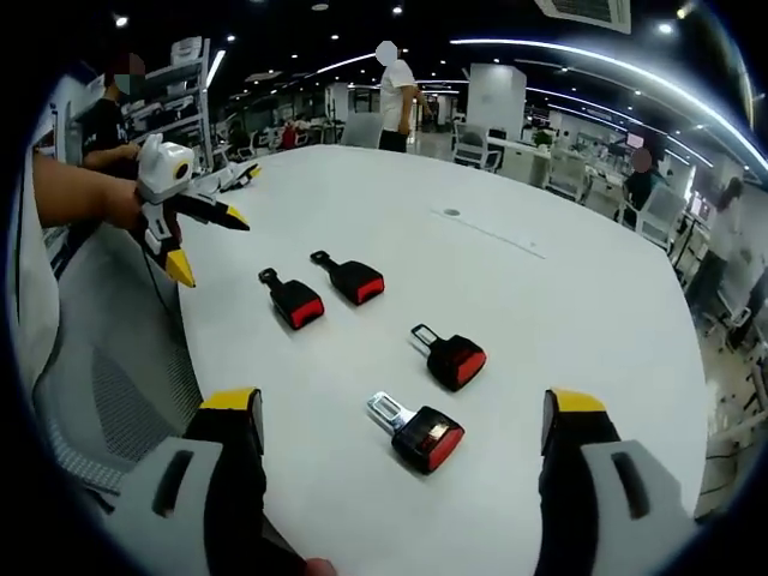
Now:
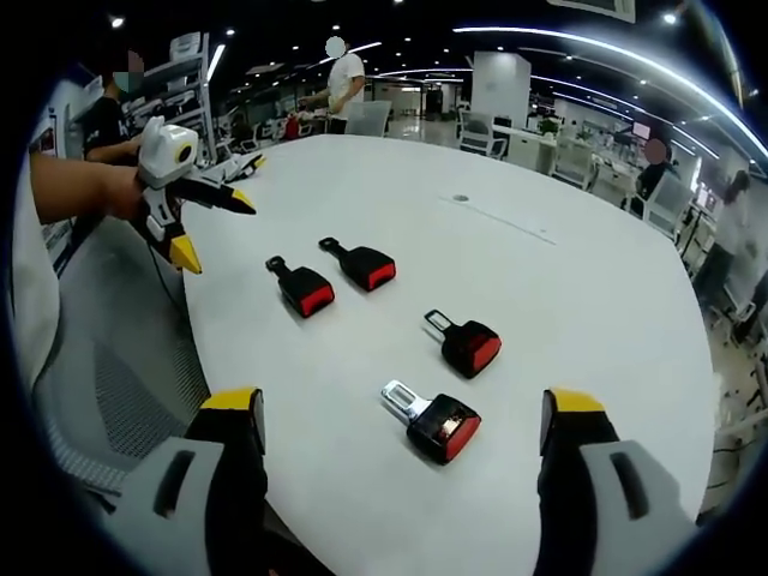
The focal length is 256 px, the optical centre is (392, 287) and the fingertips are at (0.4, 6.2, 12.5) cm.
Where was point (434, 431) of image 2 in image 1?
[417, 442]
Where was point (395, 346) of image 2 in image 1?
[382, 359]
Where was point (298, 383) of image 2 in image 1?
[289, 392]
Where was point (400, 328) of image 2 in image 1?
[387, 341]
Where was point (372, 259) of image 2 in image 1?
[362, 274]
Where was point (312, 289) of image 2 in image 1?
[303, 302]
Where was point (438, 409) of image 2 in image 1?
[422, 421]
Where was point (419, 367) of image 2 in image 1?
[404, 380]
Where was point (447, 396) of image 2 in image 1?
[430, 408]
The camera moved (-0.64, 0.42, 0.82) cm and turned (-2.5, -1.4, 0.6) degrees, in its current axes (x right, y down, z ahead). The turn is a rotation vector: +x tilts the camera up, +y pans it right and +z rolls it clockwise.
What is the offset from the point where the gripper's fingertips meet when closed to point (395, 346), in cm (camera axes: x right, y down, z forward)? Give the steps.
Same point in image 1: (382, 359)
Lens distortion: small
With the camera's turn undone = (382, 359) rotated by (2.5, 1.4, -0.6) degrees = (389, 347)
Disparity in x = 389 - 395 = -6 px, too small to triangulate
Estimated depth ≈ 27.5 cm
Right of the camera = (x - centre x) × depth / focal length = (395 - 392) × 27.5 / 256 = 0.3 cm
Down from the camera = (y - centre y) × depth / focal length = (346 - 287) × 27.5 / 256 = 6.3 cm
Offset = (right, down, depth) - fingertips = (0.3, 6.3, 27.5) - (0.4, 6.2, 12.5) = (-0.1, 0.1, 15.0) cm
Between the fingers? no
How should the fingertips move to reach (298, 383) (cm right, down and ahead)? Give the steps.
Same point in image 1: (289, 392)
Lens distortion: too large to triangulate
Estimated depth ≈ 23.6 cm
Right of the camera ≈ -9.6 cm
Down from the camera ≈ 9.8 cm
Offset = (right, down, depth) - fingertips = (-9.6, 9.8, 23.6) - (0.4, 6.2, 12.5) = (-10.0, 3.6, 11.1) cm
Between the fingers? no
